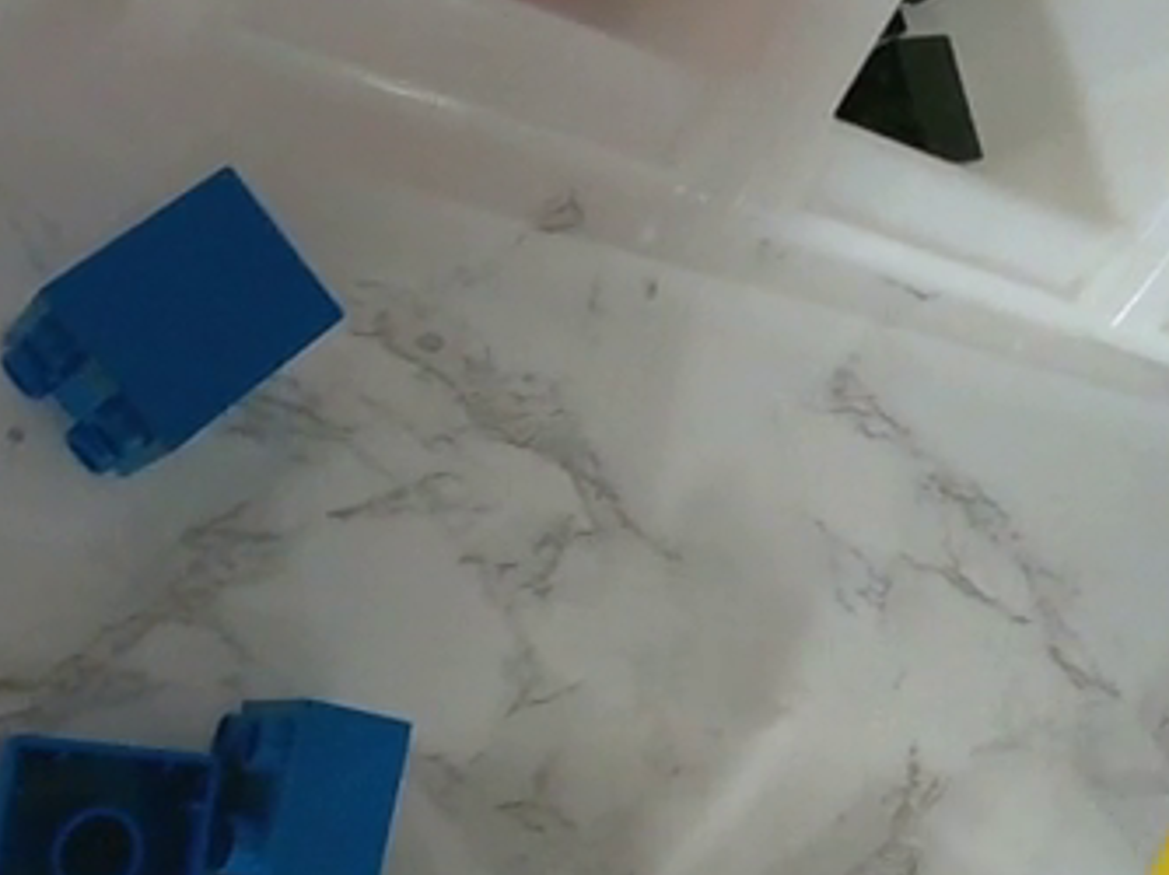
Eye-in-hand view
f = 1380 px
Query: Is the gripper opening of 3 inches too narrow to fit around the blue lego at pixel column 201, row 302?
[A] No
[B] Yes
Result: [A] No
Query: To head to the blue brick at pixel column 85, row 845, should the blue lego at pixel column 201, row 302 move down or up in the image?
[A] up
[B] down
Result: [B] down
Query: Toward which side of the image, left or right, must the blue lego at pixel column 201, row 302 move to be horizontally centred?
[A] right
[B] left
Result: [A] right
